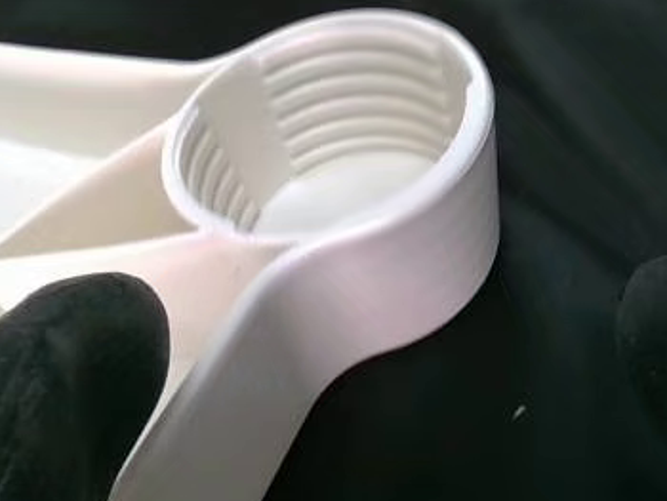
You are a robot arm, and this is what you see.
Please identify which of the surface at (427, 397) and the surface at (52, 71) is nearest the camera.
The surface at (427, 397).
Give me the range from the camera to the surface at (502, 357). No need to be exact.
About 15 cm.
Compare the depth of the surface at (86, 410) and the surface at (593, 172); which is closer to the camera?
The surface at (86, 410).
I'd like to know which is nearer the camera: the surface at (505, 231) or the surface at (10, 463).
The surface at (10, 463).
